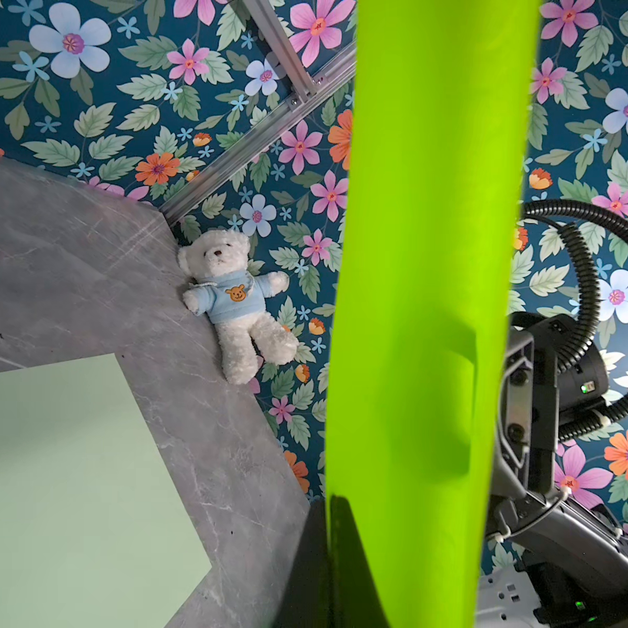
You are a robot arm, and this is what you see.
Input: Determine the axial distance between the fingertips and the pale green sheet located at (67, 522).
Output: 0.164 metres.
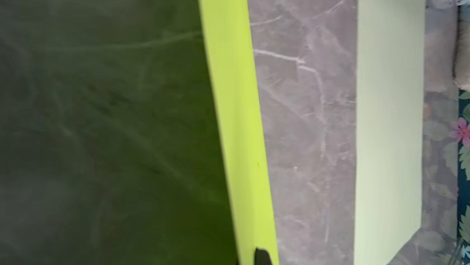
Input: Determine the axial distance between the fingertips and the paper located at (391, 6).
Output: 0.257 metres.
